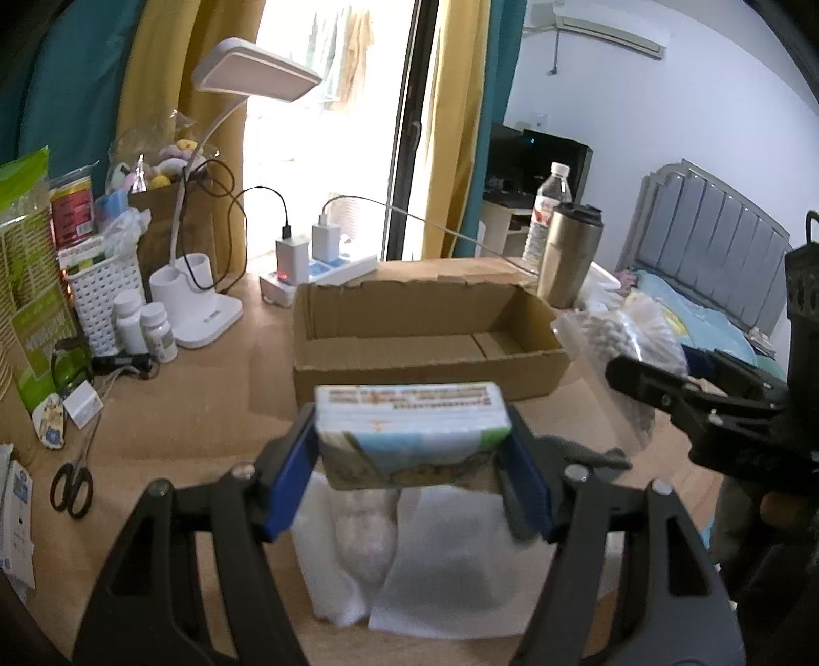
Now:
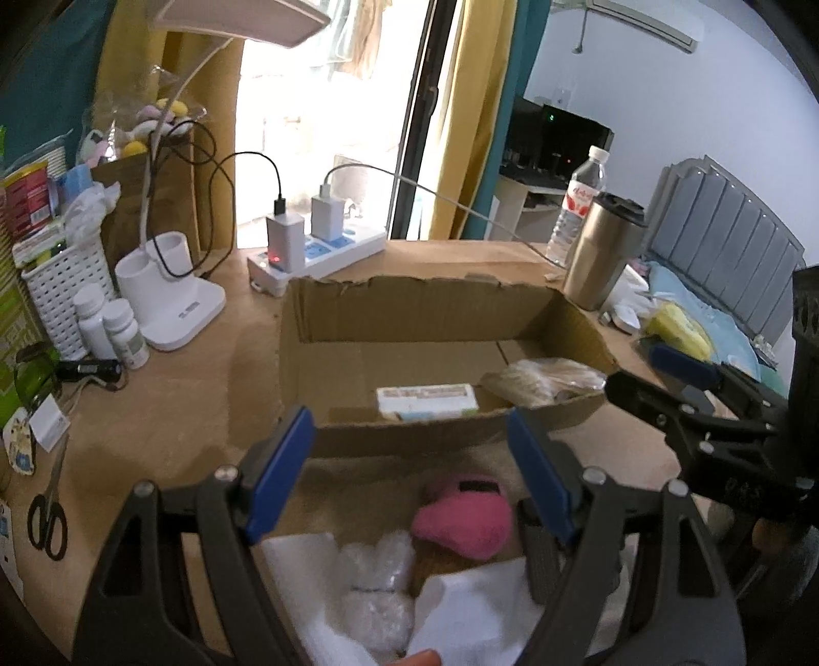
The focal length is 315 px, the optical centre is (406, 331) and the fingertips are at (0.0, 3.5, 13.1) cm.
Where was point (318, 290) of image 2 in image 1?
[321, 293]
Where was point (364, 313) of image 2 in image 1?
[358, 311]
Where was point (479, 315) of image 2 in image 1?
[453, 312]
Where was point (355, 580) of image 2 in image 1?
[345, 505]
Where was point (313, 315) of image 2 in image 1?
[317, 314]
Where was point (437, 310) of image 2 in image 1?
[418, 309]
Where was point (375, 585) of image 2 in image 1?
[364, 508]
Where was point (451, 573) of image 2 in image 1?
[431, 485]
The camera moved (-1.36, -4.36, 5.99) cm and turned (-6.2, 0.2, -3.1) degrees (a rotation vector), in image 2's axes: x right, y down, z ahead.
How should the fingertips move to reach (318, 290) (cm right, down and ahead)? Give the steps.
In image 1: (321, 293)
Lens distortion: small
With the camera's turn undone = (321, 293) rotated by (6.2, -0.2, 3.1) degrees = (321, 253)
Shift in y = 253 − 290 = -37 px
Pixels from centre = 253 − 331 = -78 px
Depth = (focal length × move down − pixels from centre × move ahead) ÷ shift = (315 × (-4.36) − (-78) × 5.99) ÷ (-37) = (-1373.4 − (-467.22)) ÷ (-37) = -906.18 ÷ (-37) = 24.5 cm
Right of the camera ≈ -7.1 cm
Down from the camera ≈ -3.2 cm
From the fingertips = (right, down, depth) − fingertips = (-7.1, -3.2, 24.5) − (0.0, 3.5, 13.1) = (-7.1, -6.7, 11.4) cm
Between the fingers? no
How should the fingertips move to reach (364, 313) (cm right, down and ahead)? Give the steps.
In image 1: (358, 311)
Lens distortion: small
With the camera's turn undone = (358, 311) rotated by (6.2, -0.2, 3.1) degrees = (358, 274)
Shift in y = 274 − 313 = -39 px
Pixels from centre = 274 − 331 = -57 px
Depth = (focal length × move down − pixels from centre × move ahead) ÷ shift = (315 × (-4.36) − (-57) × 5.99) ÷ (-39) = (-1373.4 − (-341.43)) ÷ (-39) = -1031.97 ÷ (-39) = 26.5 cm
Right of the camera = (x − centre x) × depth ÷ focal length = (364 − 406) × 26.5 ÷ 315 = -3.5 cm
Down from the camera = (y − centre y) × depth ÷ focal length = (313 − 331) × 26.5 ÷ 315 = -1.5 cm
From the fingertips = (right, down, depth) − fingertips = (-3.5, -1.5, 26.5) − (0.0, 3.5, 13.1) = (-3.5, -5.0, 13.4) cm
Between the fingers? no
